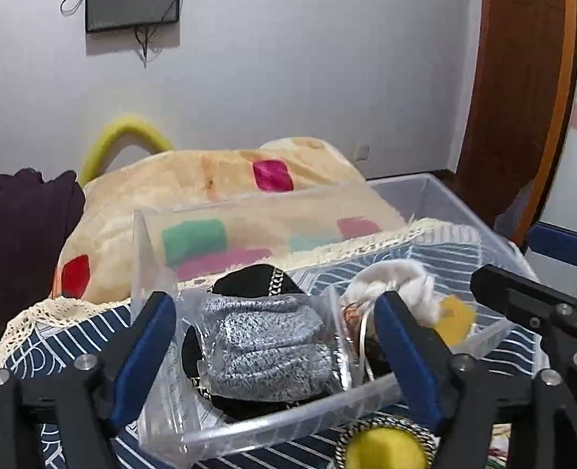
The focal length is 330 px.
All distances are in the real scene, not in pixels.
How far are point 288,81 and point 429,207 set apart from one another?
1390mm

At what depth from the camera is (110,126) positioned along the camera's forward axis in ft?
4.08

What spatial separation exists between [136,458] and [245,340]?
112 mm

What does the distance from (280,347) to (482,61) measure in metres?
2.35

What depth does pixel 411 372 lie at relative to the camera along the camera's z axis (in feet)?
0.27

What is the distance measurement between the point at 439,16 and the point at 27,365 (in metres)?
2.28

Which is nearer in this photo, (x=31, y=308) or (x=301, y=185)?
(x=31, y=308)

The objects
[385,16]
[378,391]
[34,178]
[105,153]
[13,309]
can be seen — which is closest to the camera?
[378,391]

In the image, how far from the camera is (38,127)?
3.574ft

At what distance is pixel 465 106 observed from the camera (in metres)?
1.94

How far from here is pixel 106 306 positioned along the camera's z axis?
0.24 m

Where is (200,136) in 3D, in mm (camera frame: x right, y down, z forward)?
(-416, -461, 1454)

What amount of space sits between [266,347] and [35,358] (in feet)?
0.60

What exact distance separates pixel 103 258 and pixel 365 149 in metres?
1.69

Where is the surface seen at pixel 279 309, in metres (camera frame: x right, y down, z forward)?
(-0.005, 0.042, 0.182)

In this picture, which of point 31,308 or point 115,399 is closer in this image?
point 115,399

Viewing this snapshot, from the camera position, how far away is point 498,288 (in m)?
0.12

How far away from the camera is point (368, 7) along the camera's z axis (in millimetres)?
1378

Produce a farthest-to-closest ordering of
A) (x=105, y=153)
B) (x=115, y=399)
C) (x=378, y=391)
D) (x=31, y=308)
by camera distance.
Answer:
(x=105, y=153) → (x=31, y=308) → (x=378, y=391) → (x=115, y=399)

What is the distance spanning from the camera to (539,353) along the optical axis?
0.22m

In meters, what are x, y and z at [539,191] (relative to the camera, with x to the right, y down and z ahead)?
(1.035, -0.154, 1.045)

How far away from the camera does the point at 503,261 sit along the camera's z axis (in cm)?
21.1

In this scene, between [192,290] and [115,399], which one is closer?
[115,399]
